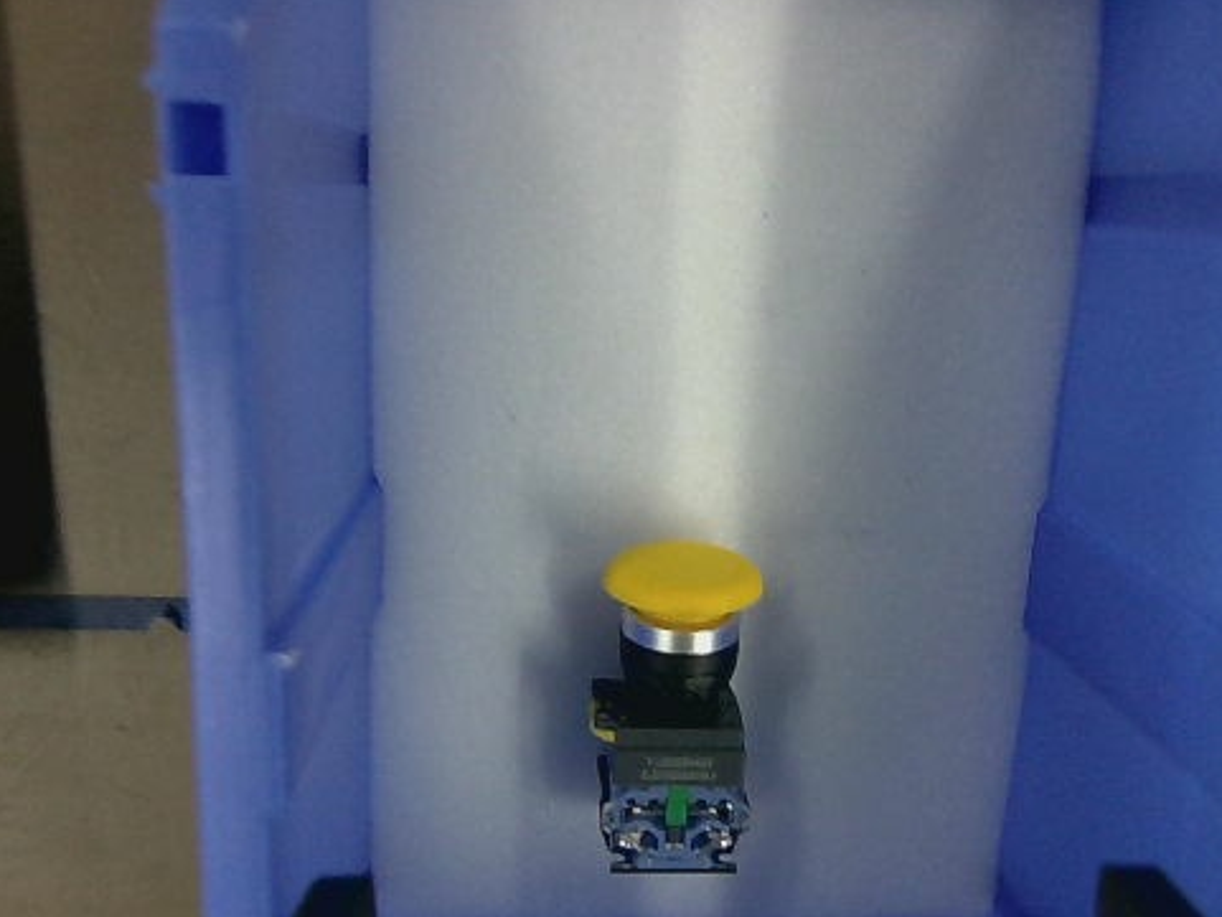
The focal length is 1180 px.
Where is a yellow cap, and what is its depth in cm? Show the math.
Pixel: (679, 585)
Edge pixels: (605, 585), (760, 585)
Apparent size = 760 − 605 = 155 px
True size ≈ 4.2 cm
Depth = focal length × true size ÷ apparent size = 1180 × 4.2 ÷ 155 = 32.0 cm
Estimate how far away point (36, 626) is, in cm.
32.9
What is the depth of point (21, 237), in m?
0.306
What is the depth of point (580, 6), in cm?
30.2
